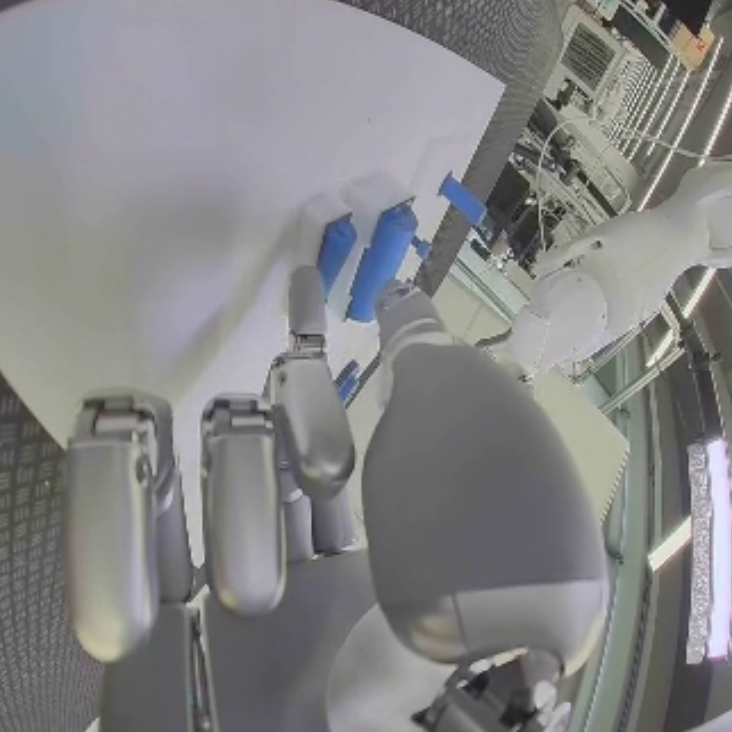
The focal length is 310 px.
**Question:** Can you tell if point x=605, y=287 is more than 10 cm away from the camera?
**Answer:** Yes.

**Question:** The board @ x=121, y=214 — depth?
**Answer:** Looks like 5.7 cm.

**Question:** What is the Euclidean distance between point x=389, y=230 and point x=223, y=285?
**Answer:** ~8.6 cm

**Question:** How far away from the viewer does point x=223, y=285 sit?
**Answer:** 10.6 cm or so.

